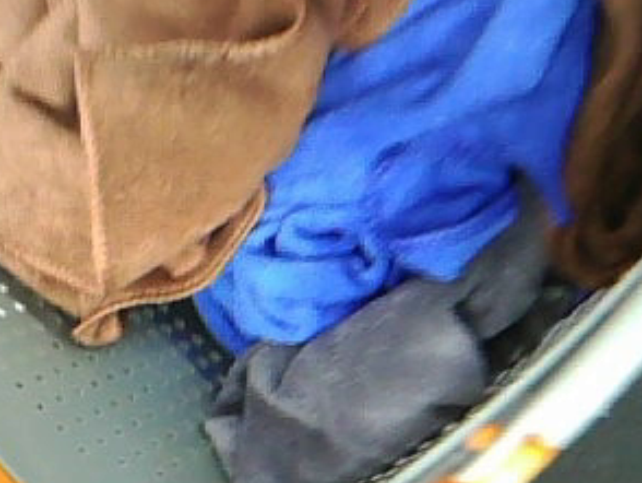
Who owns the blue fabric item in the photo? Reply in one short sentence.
I can't tell from the photo who owns it.
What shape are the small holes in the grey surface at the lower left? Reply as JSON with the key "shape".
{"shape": "round"}
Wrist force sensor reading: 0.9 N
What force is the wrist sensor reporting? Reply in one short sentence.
The wrist sensor is reporting 0.9 N.
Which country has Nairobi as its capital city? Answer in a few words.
Kenya
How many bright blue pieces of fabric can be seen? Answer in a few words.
Just one.
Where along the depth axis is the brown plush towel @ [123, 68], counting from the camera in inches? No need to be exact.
12
